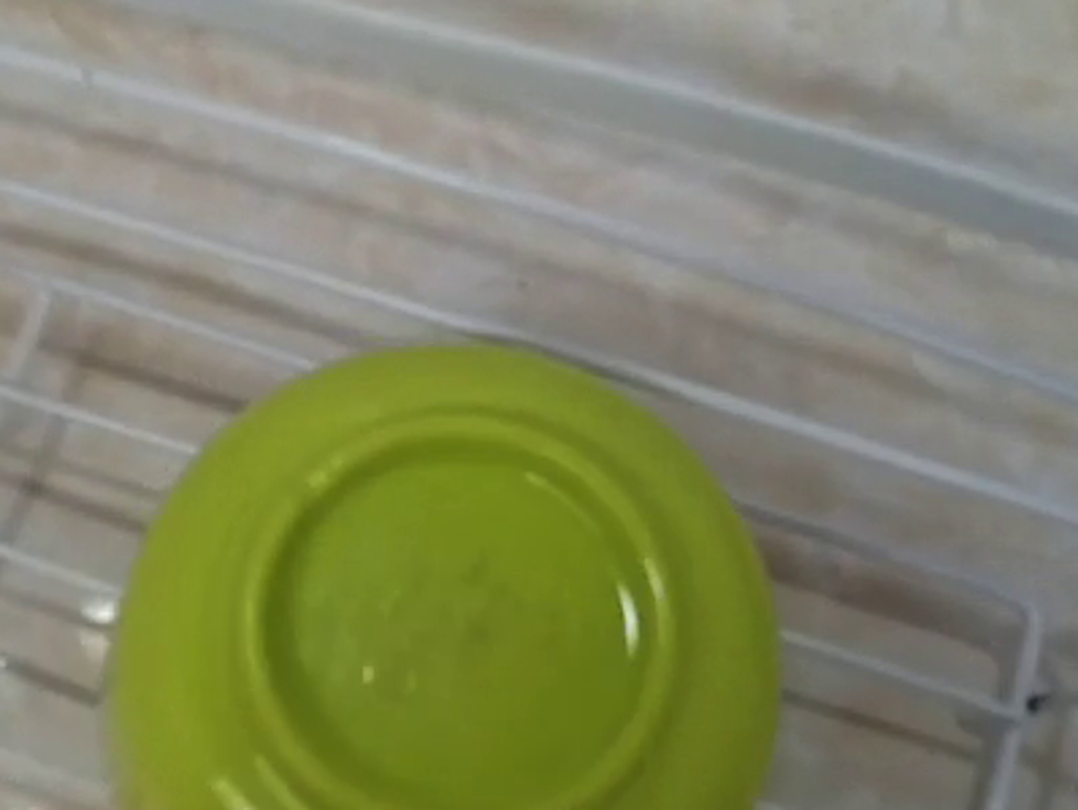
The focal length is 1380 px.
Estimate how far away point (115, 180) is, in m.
0.286
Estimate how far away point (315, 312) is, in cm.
27.6
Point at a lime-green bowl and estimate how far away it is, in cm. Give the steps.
Position in the image: (442, 675)
Endpoints: (112, 693), (775, 693)
Size in pixels = 775 - 112 = 663 px
Physical size ≈ 9.2 cm
Distance = focal length * physical size / size in pixels = 1380 * 9.2 / 663 = 19.1 cm
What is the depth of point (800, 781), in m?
0.249
